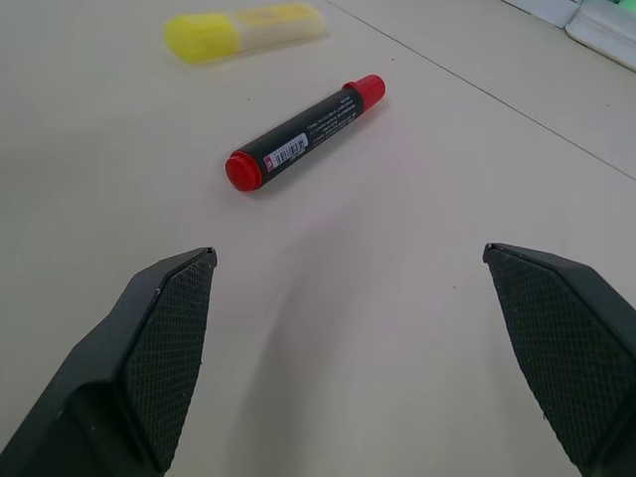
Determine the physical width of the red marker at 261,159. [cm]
That'd be about 1.7 centimetres.
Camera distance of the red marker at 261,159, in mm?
It's about 168 millimetres away.
